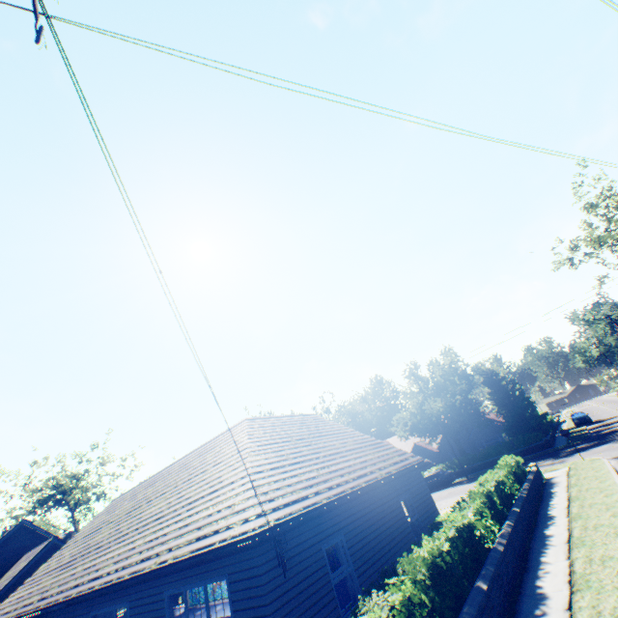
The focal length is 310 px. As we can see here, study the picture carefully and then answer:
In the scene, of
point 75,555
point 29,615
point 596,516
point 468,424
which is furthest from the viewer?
point 468,424

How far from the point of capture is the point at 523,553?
987 cm

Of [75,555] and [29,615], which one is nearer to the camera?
[29,615]

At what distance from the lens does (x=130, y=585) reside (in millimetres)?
8859

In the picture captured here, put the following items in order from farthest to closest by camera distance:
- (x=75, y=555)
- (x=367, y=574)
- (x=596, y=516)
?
1. (x=75, y=555)
2. (x=596, y=516)
3. (x=367, y=574)

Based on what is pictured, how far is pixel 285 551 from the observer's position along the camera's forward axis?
7332 mm

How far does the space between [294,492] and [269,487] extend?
0.74m

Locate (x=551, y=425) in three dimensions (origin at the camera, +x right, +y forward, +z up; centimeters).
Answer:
(1646, 2094, -788)

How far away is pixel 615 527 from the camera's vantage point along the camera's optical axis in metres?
9.26

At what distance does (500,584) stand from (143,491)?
1739 cm

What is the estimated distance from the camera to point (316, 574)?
24.9ft

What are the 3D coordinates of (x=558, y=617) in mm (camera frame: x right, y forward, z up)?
(5159, 6387, -6377)

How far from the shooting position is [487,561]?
823 centimetres

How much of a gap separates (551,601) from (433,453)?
43.5 m

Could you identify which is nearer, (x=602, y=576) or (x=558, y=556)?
(x=602, y=576)

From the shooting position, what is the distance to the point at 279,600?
6.62 meters

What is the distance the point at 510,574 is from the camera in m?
8.44

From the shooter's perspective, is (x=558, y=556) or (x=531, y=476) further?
(x=531, y=476)

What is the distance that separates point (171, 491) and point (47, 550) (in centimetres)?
2413

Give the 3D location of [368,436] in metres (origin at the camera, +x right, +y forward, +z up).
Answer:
(3.20, 16.66, -6.90)

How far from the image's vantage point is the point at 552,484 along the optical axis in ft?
55.6

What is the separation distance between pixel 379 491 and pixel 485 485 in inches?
221

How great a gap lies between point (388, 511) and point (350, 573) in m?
3.13
